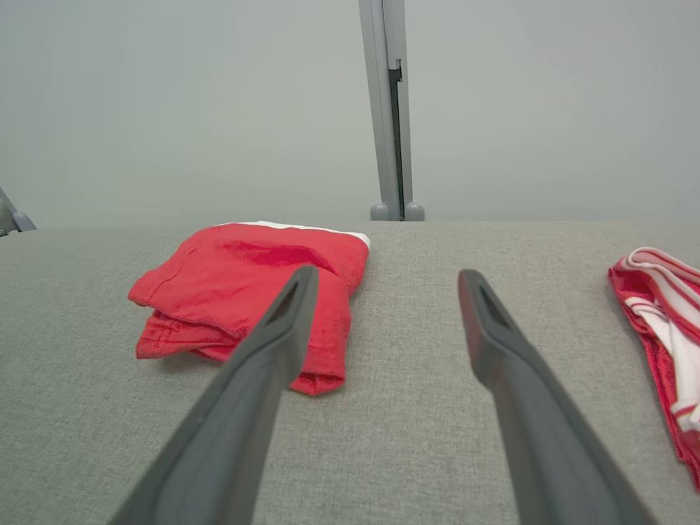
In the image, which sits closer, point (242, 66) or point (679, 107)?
point (679, 107)

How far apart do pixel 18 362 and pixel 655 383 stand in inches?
18.80

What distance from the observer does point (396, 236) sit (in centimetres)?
39.6

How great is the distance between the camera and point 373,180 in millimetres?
700

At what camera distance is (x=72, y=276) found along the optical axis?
0.42 meters

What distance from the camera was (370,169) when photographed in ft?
2.26

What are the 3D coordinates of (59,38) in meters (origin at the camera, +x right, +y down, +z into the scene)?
(-0.542, -0.419, 0.696)

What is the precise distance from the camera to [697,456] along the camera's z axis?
0.521 ft

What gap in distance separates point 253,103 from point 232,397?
27.45 inches

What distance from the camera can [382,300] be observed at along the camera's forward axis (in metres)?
0.30

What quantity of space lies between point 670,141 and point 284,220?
732mm

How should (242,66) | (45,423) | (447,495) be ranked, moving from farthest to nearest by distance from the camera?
(242,66), (45,423), (447,495)

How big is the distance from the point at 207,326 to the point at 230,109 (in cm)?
56.3

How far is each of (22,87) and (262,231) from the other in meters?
0.82

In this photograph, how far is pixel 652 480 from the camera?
16.4 cm

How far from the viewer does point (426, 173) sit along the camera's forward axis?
66.6cm

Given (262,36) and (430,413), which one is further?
(262,36)

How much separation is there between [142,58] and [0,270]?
1.428ft

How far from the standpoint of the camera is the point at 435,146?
63.0 centimetres

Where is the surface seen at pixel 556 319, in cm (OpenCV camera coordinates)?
(15.8, 4.3, 25.7)

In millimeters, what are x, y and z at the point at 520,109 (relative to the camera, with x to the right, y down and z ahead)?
(278, -253, 554)

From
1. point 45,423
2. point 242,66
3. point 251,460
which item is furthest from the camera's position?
point 242,66
